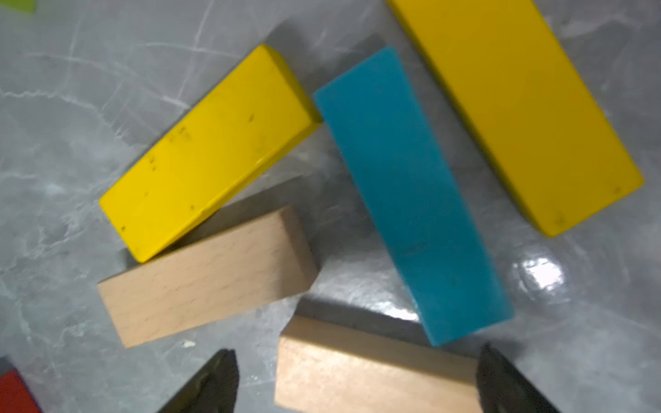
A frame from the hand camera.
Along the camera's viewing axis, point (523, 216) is ten centimetres out.
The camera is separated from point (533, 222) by ten centimetres.
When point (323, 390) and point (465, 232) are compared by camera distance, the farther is point (323, 390).
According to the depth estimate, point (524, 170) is nine centimetres from the camera.
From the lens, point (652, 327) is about ten centimetres away.
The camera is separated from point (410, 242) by ten centimetres.
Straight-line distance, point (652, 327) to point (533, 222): six centimetres.
